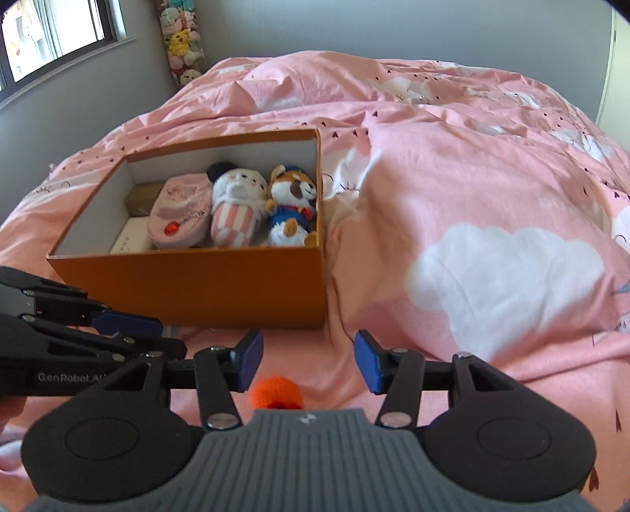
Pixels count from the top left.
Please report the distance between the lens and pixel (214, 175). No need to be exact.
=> Around 36 cm
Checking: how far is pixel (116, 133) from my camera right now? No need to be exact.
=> Around 61 cm
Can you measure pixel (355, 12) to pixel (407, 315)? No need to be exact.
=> Around 198 cm
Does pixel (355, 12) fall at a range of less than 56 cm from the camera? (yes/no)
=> No
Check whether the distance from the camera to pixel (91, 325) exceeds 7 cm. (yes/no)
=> Yes
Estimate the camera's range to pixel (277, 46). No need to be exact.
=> Around 160 cm
